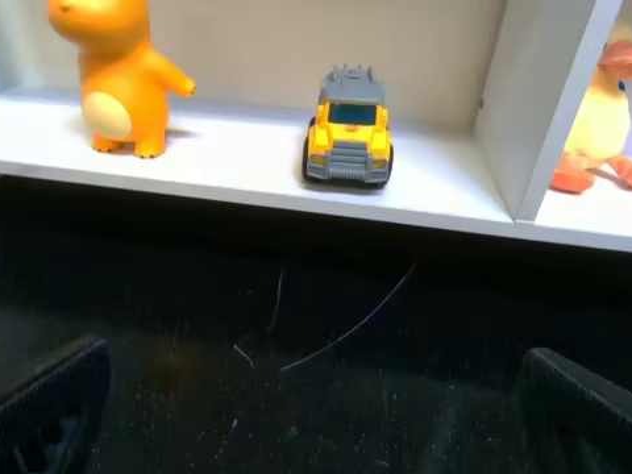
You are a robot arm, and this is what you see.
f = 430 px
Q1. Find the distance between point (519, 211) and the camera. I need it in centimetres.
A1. 29.0 cm

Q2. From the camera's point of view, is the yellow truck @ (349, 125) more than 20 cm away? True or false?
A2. true

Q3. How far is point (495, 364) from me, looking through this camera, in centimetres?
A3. 30.3 cm

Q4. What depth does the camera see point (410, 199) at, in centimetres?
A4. 30.8 cm

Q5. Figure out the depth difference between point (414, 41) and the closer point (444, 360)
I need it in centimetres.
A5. 11.8 cm

